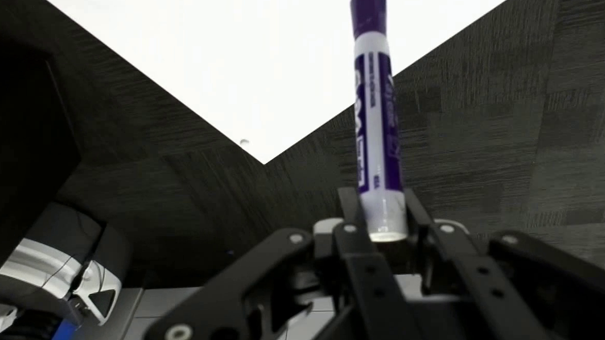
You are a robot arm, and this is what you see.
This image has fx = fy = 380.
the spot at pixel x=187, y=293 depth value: 1918mm
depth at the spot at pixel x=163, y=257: 1893mm
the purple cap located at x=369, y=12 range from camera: 189mm
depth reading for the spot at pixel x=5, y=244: 1094mm
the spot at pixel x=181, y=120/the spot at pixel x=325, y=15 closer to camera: the spot at pixel x=325, y=15
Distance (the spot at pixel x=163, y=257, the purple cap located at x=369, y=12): 1922mm
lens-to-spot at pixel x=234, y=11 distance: 321mm
